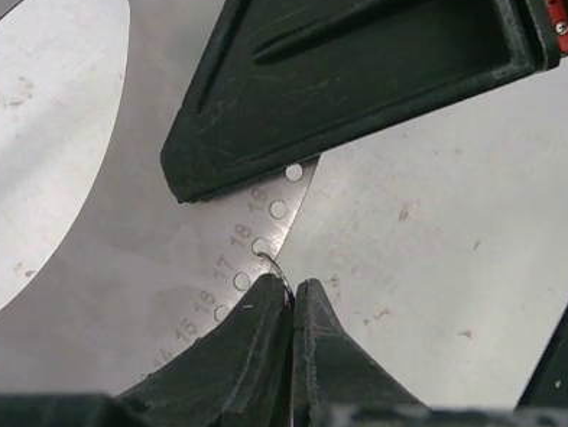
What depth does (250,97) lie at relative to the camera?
134mm

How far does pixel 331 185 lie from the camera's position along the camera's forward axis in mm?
336

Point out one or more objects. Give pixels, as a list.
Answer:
- keyring (64, 297)

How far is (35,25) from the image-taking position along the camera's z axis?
0.358 metres

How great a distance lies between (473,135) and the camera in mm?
363

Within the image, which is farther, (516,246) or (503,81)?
(516,246)

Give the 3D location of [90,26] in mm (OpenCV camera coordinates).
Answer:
(-110, -107, 363)

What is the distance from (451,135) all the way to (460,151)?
0.011 metres

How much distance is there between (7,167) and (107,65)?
0.259 feet

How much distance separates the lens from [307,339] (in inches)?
3.97

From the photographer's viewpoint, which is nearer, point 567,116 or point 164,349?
point 164,349

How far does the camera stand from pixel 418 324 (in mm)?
308

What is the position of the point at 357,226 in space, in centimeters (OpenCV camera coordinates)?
(3.9, 0.7, 32.8)

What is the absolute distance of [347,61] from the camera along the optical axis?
12.8cm

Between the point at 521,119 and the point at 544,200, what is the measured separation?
0.055m

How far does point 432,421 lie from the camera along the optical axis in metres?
0.032

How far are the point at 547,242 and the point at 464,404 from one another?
4.15 inches

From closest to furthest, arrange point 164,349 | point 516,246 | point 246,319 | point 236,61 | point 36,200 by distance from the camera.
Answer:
point 246,319 → point 236,61 → point 164,349 → point 36,200 → point 516,246
